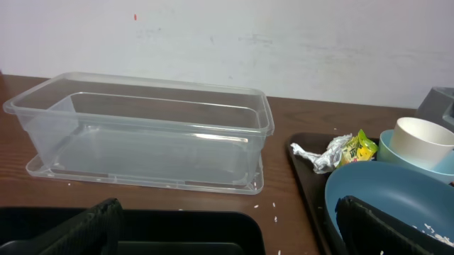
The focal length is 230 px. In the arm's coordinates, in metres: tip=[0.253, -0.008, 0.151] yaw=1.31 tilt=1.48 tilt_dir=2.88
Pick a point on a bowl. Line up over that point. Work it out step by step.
Bowl: at (440, 173)
Where the gripper would land: below the picture
Gap right in the picture ≈ 0.307 m
Gap up in the picture ≈ 0.176 m
Picture right, in the arm's axes = (cos(yaw), sin(yaw)) = (cos(1.31), sin(1.31)) = (0.258, 0.966)
Picture up, in the arm's axes = (-sin(yaw), cos(yaw)) = (-0.966, 0.258)
Move = gap right × picture right + gap up × picture up = 0.307 × (0.258, 0.966) + 0.176 × (-0.966, 0.258) = (-0.091, 0.342) m
New position = tip + move = (0.253, -0.008) + (-0.091, 0.342) = (0.162, 0.334) m
Distance to move = √((-0.091)² + 0.342²) = 0.354 m
Lined up already (within 0.02 m)? 0.354 ≥ 0.02, so no
